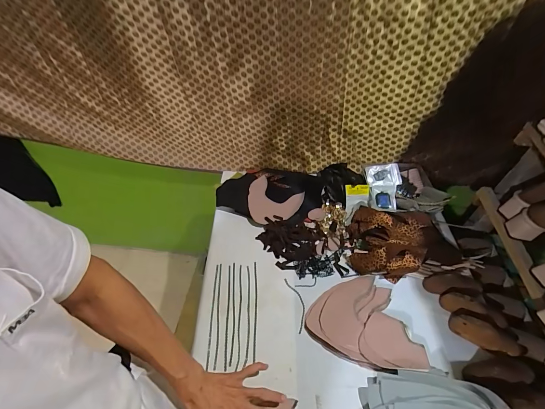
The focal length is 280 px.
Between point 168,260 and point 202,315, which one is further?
point 168,260

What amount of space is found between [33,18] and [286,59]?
0.694 metres

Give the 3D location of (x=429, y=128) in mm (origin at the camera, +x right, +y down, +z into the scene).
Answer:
(491, -239, 882)

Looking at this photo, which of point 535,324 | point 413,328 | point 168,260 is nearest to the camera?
point 413,328

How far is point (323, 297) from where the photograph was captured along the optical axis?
67.7 cm

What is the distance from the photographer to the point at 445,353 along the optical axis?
0.610 m

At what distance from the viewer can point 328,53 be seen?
0.754m

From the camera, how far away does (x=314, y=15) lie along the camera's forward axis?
0.680 metres

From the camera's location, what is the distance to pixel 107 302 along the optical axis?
358 millimetres

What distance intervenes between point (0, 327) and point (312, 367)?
0.537 metres

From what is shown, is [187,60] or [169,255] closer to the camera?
[187,60]

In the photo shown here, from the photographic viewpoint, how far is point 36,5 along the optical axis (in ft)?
2.407

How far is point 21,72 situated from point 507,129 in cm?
149.5

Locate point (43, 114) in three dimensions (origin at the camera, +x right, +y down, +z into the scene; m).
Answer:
(-0.792, -0.312, 0.973)

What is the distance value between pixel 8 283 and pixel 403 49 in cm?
87.2

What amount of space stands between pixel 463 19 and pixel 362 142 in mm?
401

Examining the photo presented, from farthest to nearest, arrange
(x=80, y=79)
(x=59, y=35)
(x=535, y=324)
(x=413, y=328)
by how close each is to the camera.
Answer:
1. (x=80, y=79)
2. (x=59, y=35)
3. (x=535, y=324)
4. (x=413, y=328)

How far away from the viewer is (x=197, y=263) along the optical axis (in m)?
1.590

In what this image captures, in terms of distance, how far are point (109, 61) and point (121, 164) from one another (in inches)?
18.80

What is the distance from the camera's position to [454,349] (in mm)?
615

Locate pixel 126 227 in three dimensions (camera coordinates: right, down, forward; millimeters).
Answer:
(-780, 125, 1502)

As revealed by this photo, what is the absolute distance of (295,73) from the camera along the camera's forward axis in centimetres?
80.2

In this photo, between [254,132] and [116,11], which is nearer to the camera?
[116,11]
